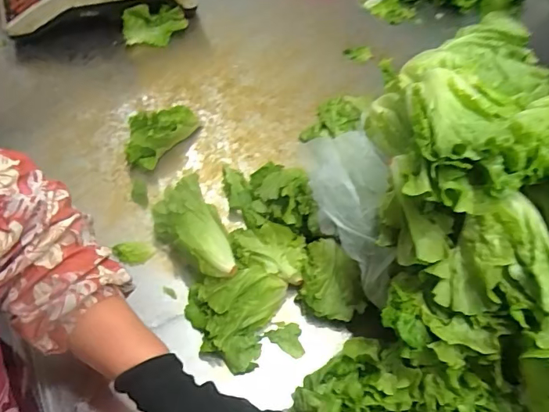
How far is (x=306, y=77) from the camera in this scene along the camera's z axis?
75.6 centimetres

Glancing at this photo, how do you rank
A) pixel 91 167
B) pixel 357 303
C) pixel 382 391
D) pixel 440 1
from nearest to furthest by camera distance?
pixel 382 391, pixel 357 303, pixel 91 167, pixel 440 1

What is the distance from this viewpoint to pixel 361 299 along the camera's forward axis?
0.532 m

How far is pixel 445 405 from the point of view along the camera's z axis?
1.281ft

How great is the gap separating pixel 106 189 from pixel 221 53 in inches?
12.09

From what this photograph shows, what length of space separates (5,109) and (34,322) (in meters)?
0.444

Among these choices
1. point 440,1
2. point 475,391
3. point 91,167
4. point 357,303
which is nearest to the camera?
point 475,391

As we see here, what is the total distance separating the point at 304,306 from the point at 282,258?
0.062 m

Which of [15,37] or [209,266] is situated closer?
[209,266]

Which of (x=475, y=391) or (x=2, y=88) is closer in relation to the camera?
(x=475, y=391)

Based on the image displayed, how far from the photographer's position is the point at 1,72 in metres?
0.697

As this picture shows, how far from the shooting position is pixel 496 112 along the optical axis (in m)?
0.407

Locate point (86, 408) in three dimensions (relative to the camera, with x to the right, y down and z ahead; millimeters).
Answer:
(-198, 214, 460)

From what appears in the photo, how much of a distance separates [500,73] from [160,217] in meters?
0.390

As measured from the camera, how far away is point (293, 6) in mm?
849

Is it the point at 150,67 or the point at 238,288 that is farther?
the point at 150,67

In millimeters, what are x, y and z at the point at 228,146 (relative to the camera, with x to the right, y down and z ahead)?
(-67, -86, 665)

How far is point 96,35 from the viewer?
2.441 ft

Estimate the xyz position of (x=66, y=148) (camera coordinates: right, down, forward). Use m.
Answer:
(-0.294, -0.081, 0.629)

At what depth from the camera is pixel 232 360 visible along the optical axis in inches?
19.33

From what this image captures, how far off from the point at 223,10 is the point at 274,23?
0.094 meters

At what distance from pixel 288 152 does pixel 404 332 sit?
0.326 m

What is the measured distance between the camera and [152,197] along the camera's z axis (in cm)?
60.4
